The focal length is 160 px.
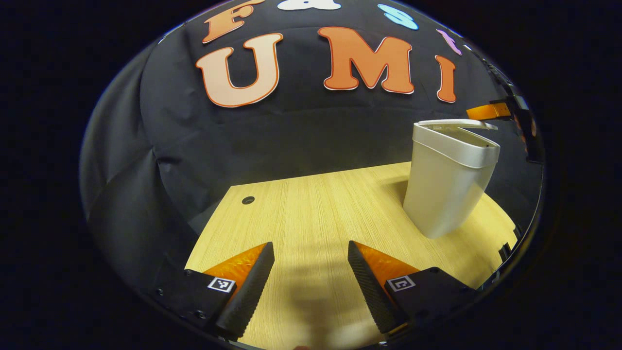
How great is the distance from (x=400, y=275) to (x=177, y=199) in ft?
2.17

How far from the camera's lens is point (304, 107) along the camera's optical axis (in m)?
0.45

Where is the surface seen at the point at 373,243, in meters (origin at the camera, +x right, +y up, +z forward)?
(0.149, -0.176, 0.317)

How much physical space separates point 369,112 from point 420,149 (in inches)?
10.57

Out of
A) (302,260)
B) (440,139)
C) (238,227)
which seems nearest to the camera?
(440,139)

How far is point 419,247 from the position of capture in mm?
283

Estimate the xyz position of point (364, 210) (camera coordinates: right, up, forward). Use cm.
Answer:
(15.8, -10.6, 42.8)

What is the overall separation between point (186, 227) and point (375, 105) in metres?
0.90

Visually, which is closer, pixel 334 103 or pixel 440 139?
pixel 440 139

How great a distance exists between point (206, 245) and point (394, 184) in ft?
2.23

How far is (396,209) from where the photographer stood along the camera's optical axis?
1.321 feet

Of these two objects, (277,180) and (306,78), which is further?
(277,180)

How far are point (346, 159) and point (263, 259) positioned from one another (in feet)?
1.75

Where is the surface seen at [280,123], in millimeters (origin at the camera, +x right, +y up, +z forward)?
(-103, 208, 484)

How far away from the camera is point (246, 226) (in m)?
0.43

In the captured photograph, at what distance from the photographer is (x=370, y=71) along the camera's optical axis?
14.64 inches

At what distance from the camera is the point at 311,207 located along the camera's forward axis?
47.7cm

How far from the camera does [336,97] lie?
43.6 cm

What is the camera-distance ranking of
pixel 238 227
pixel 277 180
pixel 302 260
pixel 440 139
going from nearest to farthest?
pixel 440 139
pixel 302 260
pixel 238 227
pixel 277 180

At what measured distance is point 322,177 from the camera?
2.027ft

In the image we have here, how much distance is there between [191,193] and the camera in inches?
18.83

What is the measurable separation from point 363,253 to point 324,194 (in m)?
0.41
